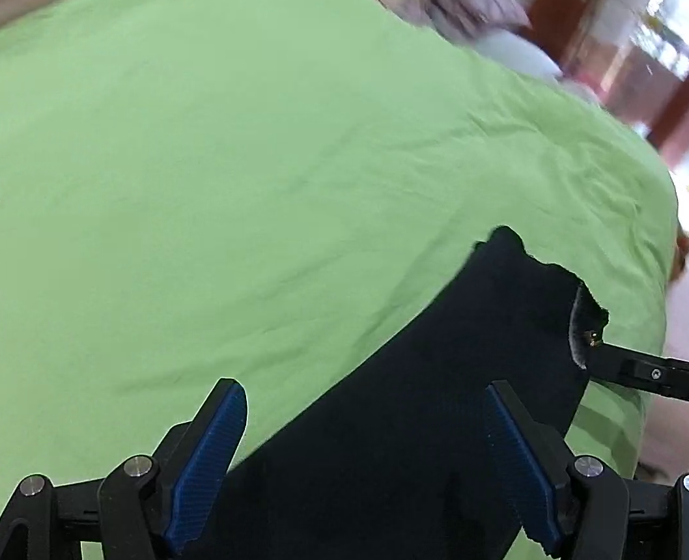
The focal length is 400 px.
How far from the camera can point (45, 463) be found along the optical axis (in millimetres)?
141

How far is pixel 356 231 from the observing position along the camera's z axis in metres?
0.26

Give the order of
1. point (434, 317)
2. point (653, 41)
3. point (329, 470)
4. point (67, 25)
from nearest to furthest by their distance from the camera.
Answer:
point (329, 470) → point (434, 317) → point (67, 25) → point (653, 41)

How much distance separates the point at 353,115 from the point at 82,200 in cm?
23.0

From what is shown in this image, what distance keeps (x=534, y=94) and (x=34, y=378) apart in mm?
578

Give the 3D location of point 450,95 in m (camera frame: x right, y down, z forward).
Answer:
(0.115, -0.203, 0.398)

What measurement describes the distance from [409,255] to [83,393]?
8.15 inches

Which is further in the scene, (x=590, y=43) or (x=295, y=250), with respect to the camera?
(x=590, y=43)

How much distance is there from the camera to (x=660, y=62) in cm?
139.4

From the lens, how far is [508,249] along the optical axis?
272 millimetres

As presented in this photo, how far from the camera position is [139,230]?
0.22m

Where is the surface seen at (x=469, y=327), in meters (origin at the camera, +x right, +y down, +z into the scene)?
(0.072, 0.028, 0.226)

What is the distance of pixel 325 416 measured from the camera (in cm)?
18.4

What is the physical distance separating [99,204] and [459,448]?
10.22 inches

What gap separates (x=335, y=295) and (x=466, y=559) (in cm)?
15.7

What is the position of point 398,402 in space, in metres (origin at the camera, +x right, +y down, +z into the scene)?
(0.027, 0.061, 0.193)

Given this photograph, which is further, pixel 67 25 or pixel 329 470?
pixel 67 25

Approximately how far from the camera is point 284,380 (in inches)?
7.42

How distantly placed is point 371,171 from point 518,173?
149mm

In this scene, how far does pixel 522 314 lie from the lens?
0.24 metres

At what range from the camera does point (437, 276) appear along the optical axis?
249 millimetres

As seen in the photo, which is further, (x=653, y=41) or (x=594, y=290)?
(x=653, y=41)

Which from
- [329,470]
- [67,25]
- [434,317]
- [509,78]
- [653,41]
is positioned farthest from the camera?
[653,41]
